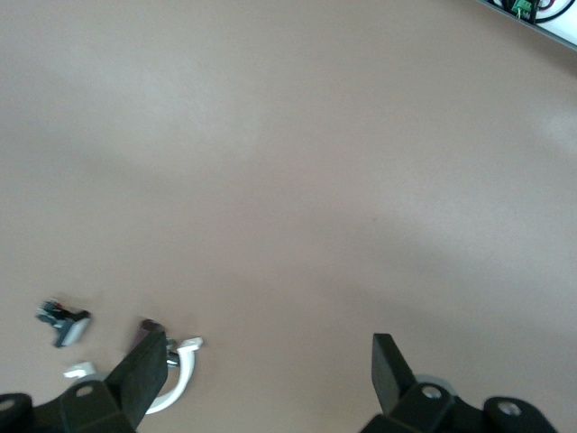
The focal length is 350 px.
camera depth of the point at <532, 23> (mm): 448
the point at <221, 110> observed depth (mm): 465
the point at <276, 47> to the point at <18, 313> dist (mm): 527
the point at <532, 23>–the point at <305, 14> distance (mm): 294
the point at <18, 313> z-depth (mm): 507
